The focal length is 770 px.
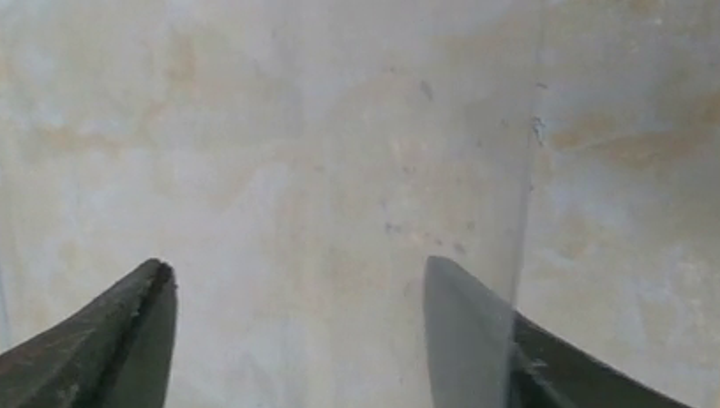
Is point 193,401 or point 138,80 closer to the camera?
point 138,80

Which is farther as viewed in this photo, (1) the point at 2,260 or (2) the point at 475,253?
(1) the point at 2,260

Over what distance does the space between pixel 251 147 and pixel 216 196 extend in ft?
0.08

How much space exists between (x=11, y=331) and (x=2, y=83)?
0.395 ft

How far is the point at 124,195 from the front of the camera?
0.903 ft

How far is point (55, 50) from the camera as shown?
10.81 inches

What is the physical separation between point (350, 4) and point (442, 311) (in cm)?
8.6

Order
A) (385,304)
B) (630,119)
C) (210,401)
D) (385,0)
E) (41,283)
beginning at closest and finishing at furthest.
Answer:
(630,119)
(385,0)
(385,304)
(210,401)
(41,283)

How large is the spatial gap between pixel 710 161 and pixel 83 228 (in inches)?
8.89

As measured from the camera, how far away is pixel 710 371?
0.576ft

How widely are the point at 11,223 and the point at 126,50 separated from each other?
119 mm

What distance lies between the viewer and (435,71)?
19.2cm

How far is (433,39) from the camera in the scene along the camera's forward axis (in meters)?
0.19

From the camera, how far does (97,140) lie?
27.5 cm

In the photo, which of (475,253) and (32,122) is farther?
(32,122)

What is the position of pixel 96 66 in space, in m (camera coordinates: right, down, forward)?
(-0.094, -0.049, 0.263)

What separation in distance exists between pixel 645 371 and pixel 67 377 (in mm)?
140

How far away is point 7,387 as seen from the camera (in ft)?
0.27

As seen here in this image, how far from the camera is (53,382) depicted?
86mm

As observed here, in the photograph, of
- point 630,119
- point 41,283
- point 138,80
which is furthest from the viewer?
point 41,283

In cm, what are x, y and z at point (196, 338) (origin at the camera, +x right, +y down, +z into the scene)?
(-5.9, 4.8, 27.4)

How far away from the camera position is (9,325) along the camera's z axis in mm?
349

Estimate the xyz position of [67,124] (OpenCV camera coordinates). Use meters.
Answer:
(-0.111, -0.030, 0.283)
